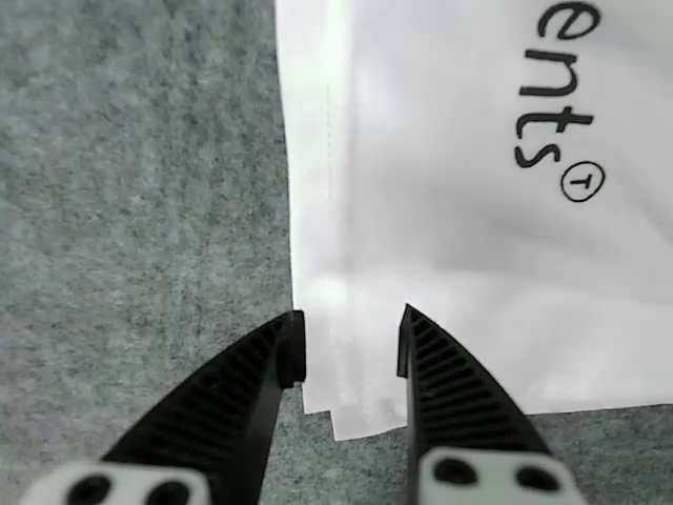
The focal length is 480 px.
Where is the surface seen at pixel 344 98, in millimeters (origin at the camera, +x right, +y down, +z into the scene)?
(5, -39, 125)

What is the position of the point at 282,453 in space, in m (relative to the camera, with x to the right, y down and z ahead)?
(-0.016, 0.079, 0.184)

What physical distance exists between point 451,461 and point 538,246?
86 mm

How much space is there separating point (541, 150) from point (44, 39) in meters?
0.133

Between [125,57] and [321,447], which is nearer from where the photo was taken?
[125,57]

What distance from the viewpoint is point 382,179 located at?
132 millimetres

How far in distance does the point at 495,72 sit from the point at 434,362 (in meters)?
0.076

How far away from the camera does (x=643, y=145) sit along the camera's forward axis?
0.429ft

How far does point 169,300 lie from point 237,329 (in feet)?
0.078

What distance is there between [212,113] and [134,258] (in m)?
0.052

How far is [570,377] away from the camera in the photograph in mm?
157

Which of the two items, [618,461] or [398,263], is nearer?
[398,263]

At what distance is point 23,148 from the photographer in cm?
13.2

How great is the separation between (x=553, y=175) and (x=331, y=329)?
0.264ft

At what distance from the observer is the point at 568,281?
0.147 metres

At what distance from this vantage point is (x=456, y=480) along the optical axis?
0.247ft

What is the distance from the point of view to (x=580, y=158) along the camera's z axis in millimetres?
133

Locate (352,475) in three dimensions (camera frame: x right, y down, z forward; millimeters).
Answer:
(11, 90, 190)

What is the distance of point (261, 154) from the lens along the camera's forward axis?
134 mm

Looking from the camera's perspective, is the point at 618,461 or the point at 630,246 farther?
the point at 618,461

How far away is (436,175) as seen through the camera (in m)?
0.131

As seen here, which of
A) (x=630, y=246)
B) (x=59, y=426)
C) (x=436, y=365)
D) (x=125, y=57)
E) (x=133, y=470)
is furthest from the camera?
(x=59, y=426)

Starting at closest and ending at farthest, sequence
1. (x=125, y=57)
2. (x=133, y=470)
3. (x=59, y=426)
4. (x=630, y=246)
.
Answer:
(x=133, y=470), (x=125, y=57), (x=630, y=246), (x=59, y=426)
